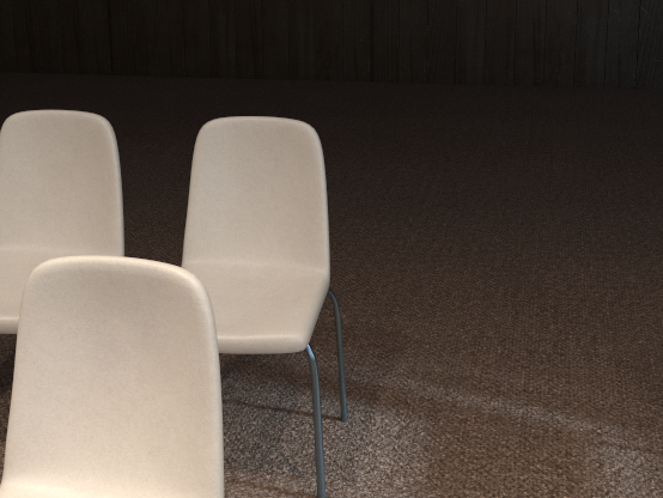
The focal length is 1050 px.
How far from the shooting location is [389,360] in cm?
356

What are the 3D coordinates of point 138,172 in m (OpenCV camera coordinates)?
(-1.06, -0.41, 5.67)

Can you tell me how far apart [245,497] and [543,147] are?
3844mm

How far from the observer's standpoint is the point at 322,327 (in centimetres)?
380

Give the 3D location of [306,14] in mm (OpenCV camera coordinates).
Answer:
(-185, -1798, 7945)

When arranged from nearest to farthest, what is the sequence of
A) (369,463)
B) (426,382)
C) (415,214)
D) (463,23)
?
(369,463), (426,382), (415,214), (463,23)

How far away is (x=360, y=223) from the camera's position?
4.88m

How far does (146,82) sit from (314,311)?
18.8 feet

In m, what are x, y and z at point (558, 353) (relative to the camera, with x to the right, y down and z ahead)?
(0.75, 0.34, 3.62)

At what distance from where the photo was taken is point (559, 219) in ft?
16.2

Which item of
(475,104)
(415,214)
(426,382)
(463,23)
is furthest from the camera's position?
(463,23)

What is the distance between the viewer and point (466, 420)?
3.19 meters

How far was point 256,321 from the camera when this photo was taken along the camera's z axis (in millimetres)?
2717

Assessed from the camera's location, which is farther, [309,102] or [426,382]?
[309,102]

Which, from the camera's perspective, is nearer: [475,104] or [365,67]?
[475,104]

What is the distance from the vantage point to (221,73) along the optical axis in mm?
8229

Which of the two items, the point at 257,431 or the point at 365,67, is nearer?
the point at 257,431

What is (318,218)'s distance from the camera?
2.98 metres

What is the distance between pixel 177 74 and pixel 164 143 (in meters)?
2.16

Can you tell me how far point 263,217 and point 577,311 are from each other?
1.45 meters

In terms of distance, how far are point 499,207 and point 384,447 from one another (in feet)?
7.47

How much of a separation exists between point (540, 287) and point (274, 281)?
1.52 m

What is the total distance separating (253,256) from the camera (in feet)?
10.0
